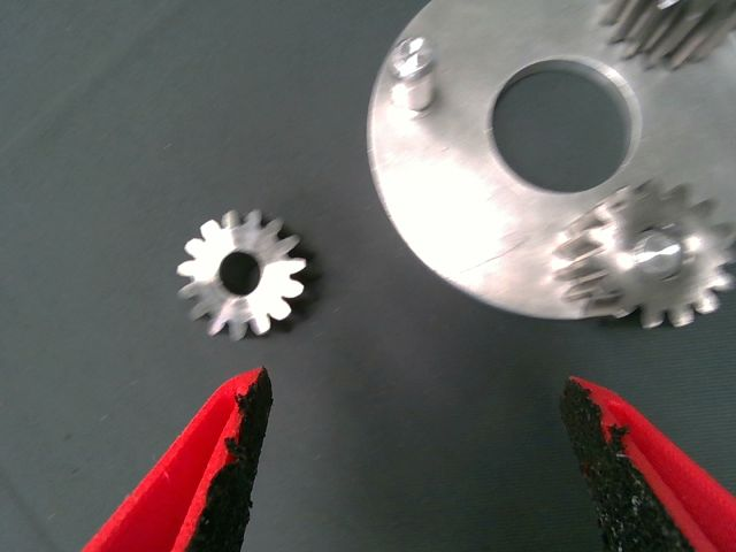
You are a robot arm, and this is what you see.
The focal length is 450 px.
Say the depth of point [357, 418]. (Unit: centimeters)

Point [357, 418] sits about 15.9 cm away.

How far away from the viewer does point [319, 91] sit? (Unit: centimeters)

17.5 cm, roughly.

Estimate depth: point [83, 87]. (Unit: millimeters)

Somewhere near 185 mm.

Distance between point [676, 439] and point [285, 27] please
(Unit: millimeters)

~211 mm

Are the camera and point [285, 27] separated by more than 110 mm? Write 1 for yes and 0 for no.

1

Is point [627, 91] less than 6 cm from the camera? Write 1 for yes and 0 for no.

0

